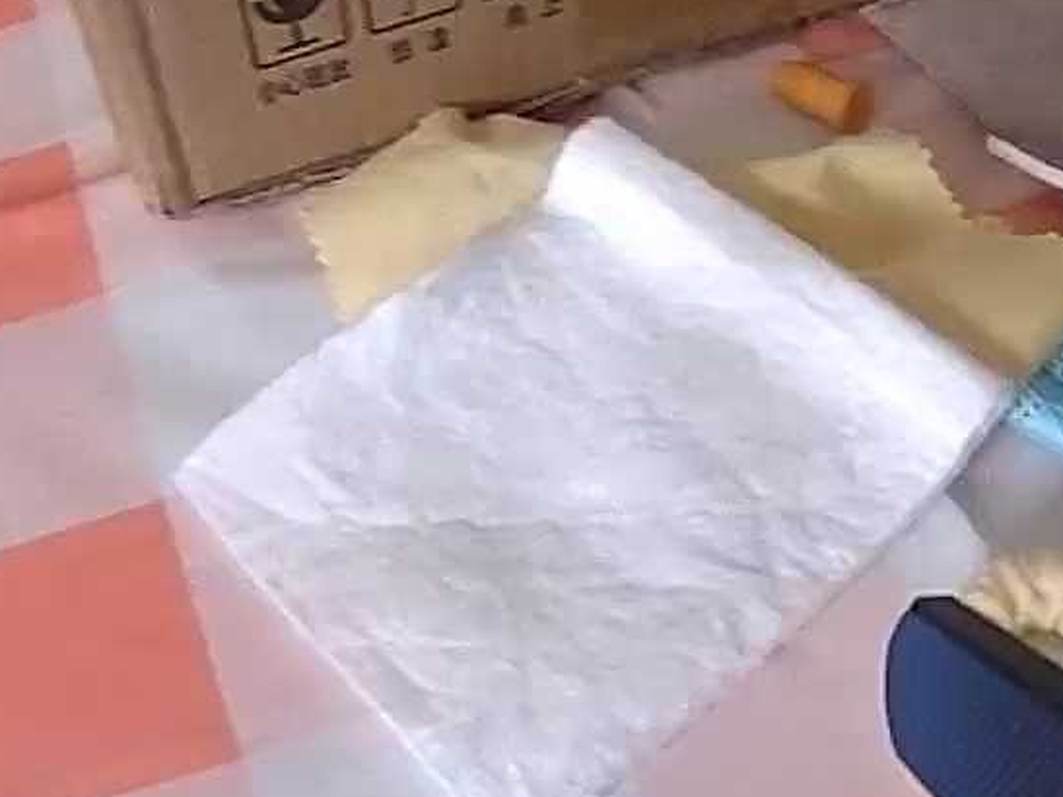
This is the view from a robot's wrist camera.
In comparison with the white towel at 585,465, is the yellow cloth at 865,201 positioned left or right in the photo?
right
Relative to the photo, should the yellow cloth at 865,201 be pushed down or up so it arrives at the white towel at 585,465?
down
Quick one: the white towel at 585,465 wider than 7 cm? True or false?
true
